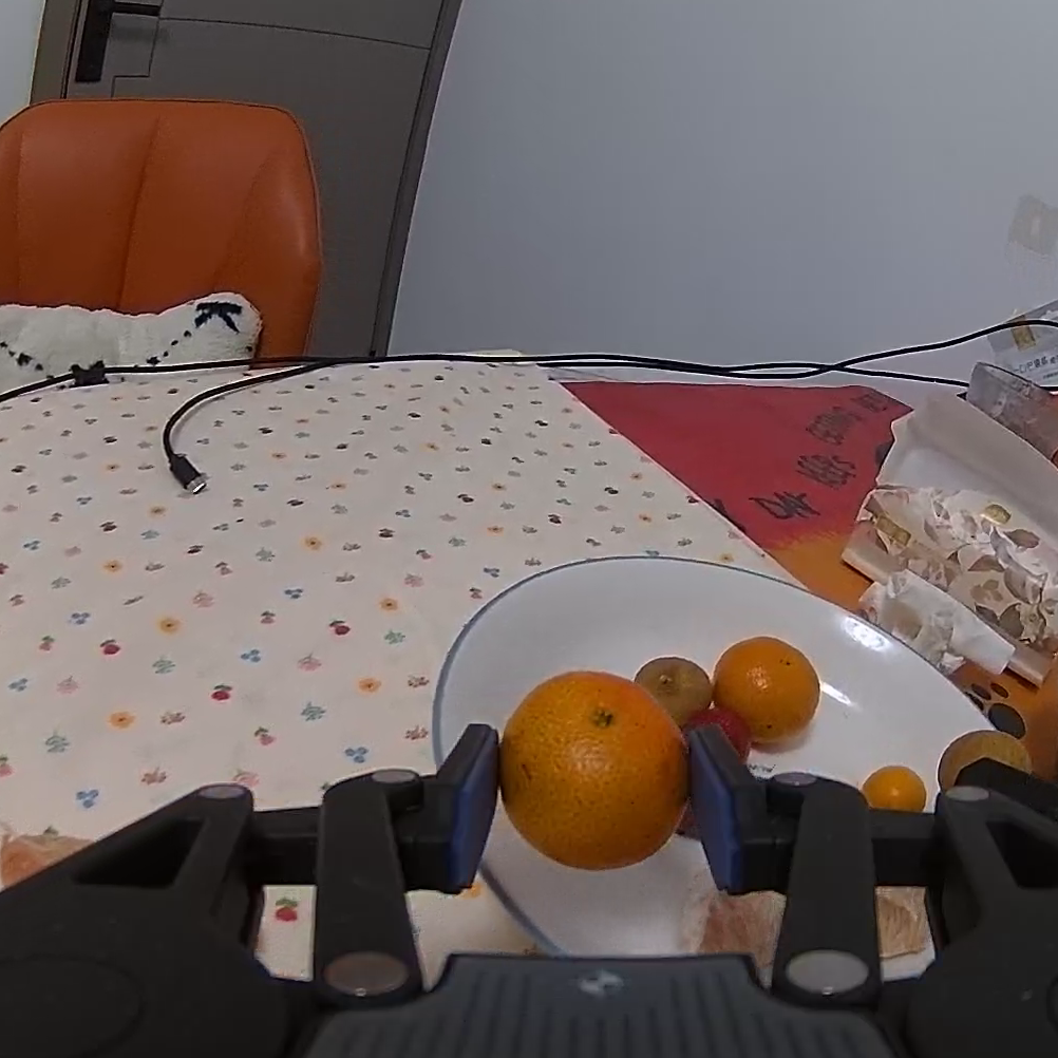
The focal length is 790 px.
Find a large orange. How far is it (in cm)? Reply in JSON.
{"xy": [590, 755], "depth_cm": 14.0}
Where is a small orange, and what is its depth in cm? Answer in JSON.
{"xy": [760, 679], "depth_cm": 26.7}
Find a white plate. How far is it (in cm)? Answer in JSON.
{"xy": [607, 611], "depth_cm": 29.1}
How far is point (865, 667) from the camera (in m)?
0.303
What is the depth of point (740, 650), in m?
0.275
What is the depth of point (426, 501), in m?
0.382
